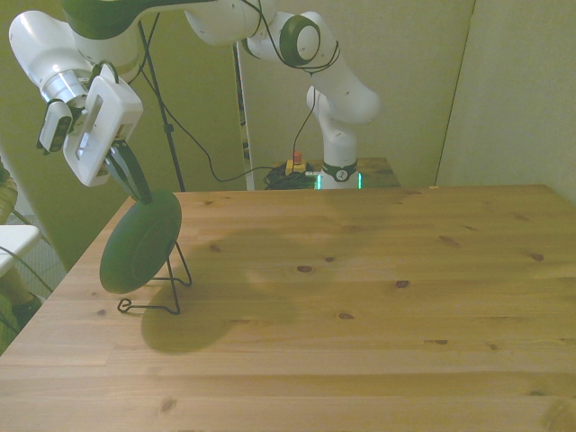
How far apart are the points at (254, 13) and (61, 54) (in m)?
0.368
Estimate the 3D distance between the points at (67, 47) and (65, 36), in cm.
2.8
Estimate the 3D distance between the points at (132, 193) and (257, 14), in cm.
45.6
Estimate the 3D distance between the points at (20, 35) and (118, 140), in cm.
20.6
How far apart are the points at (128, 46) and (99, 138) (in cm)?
15.9
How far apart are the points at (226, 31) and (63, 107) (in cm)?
34.2
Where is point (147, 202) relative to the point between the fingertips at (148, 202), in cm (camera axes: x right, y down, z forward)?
-0.1, 0.0, -0.2
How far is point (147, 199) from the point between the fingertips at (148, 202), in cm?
0.9
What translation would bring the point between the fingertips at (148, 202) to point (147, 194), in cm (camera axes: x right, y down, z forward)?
0.1, -1.1, -0.6
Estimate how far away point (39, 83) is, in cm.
52.1
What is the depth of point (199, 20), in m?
0.642
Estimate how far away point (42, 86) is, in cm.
51.7
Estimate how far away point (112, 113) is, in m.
0.490
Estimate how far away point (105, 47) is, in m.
0.533
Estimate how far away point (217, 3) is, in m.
0.632
